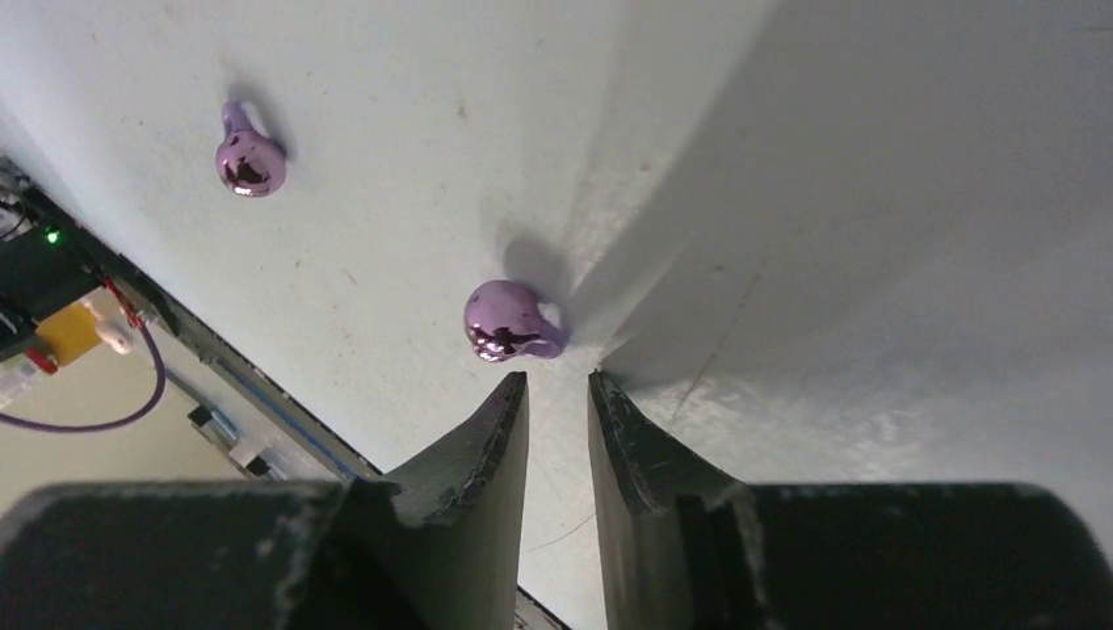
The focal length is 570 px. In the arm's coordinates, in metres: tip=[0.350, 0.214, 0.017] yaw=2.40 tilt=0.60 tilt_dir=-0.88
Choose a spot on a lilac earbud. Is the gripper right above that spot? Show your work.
Lilac earbud: at (508, 328)
Going straight down, the gripper lands at: (571, 367)
Offset right in the picture ≈ -0.010 m
Offset up in the picture ≈ 0.020 m
Picture right, in the arm's axes = (cos(yaw), sin(yaw)) = (cos(2.40), sin(2.40)) = (-0.737, 0.675)
Picture up, in the arm's axes = (-sin(yaw), cos(yaw)) = (-0.675, -0.737)
Move = offset right * picture right + offset up * picture up = -0.010 * (-0.737, 0.675) + 0.020 * (-0.675, -0.737) = (-0.006, -0.021) m
Goal = tip + move = (0.350, 0.214) + (-0.006, -0.021) = (0.344, 0.193) m
Length of the move = sqrt((-0.006)^2 + (-0.021)^2) = 0.022 m
Lined up (within 0.02 m)? 0.022 >= 0.02, so no
